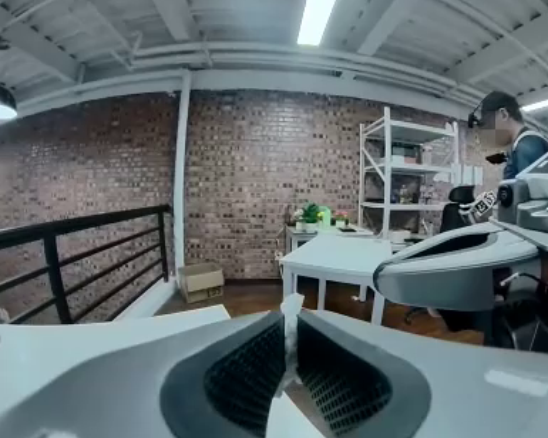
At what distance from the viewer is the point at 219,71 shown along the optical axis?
7.129 ft

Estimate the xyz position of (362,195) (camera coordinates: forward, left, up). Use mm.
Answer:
(2414, -1047, 277)

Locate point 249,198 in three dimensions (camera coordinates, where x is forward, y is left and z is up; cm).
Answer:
(240.2, 27.4, 23.2)

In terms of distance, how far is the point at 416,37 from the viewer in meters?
1.633

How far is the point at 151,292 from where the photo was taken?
198.3 cm

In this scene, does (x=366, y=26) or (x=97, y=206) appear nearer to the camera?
(x=366, y=26)

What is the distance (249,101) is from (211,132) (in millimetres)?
567

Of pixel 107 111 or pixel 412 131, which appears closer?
pixel 412 131

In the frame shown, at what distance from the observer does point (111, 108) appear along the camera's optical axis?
2.142m

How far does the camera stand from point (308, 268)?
1.090m

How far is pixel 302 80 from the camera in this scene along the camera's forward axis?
2241mm

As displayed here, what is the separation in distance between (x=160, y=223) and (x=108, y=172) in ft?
3.249

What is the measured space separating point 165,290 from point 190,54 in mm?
2458

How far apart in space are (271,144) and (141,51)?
168.0 cm

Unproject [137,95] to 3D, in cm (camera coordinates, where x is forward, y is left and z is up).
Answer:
(215.8, 167.7, 146.6)

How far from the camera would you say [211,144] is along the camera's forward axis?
2304mm

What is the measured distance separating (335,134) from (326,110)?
31.1 centimetres

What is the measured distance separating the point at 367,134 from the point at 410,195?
0.853 meters

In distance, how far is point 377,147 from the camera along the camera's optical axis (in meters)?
2.384

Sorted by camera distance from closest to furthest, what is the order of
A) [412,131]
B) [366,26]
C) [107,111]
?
1. [366,26]
2. [412,131]
3. [107,111]

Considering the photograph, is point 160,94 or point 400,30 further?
point 160,94

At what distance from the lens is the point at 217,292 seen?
7.204 ft

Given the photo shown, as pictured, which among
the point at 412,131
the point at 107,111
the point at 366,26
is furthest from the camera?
the point at 107,111
